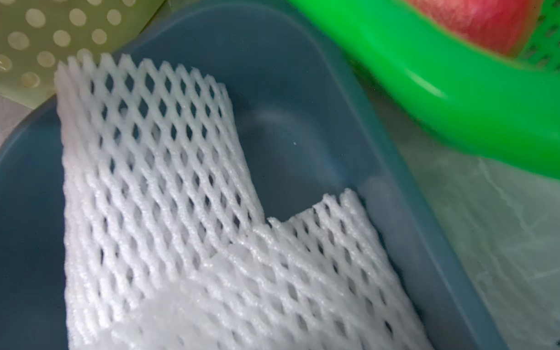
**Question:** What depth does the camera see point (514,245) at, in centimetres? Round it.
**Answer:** ~13 cm

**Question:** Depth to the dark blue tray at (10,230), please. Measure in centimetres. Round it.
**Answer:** ~13 cm

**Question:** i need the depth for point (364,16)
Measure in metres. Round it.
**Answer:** ~0.06 m

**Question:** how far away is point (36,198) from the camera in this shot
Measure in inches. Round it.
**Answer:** ~6 in

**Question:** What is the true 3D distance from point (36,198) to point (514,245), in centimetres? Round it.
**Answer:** ~21 cm

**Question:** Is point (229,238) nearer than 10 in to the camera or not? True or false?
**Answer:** true

